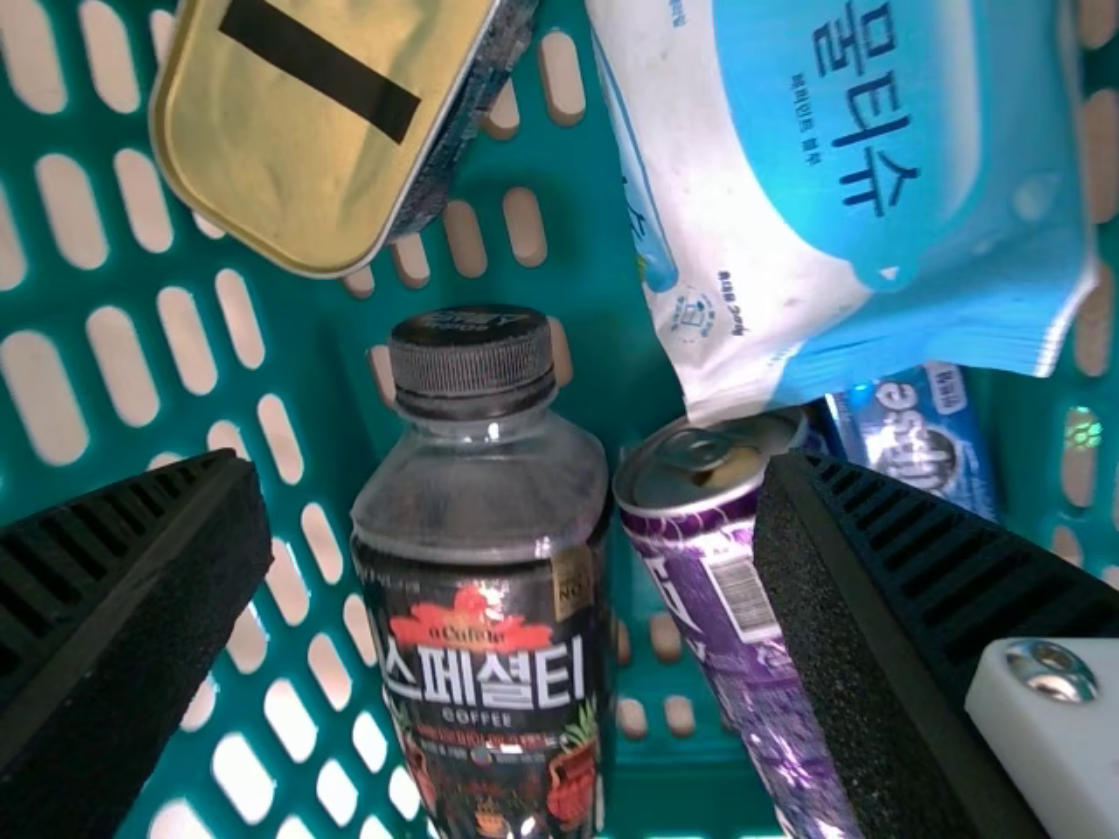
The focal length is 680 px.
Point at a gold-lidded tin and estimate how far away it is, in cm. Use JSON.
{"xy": [306, 123], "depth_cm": 14.2}
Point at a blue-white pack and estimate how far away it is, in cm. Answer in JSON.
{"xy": [840, 193], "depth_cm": 13.3}
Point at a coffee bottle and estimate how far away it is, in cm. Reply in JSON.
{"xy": [481, 656], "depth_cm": 16.5}
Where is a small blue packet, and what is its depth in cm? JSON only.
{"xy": [918, 437], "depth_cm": 17.6}
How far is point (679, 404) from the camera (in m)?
0.202
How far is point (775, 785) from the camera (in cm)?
19.1
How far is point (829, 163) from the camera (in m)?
0.132
